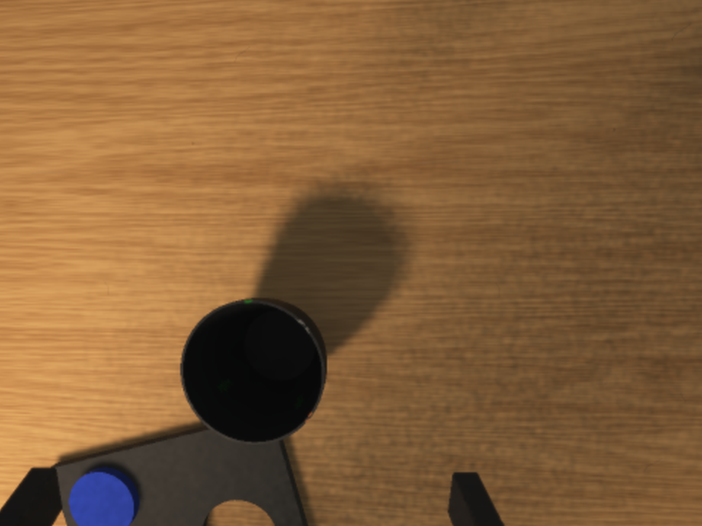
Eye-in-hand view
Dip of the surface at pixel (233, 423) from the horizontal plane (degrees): 87°
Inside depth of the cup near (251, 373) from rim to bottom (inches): 3.3 inches
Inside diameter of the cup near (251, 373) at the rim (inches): 2.7 inches
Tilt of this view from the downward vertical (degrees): 3°
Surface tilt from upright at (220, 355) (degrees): 10°
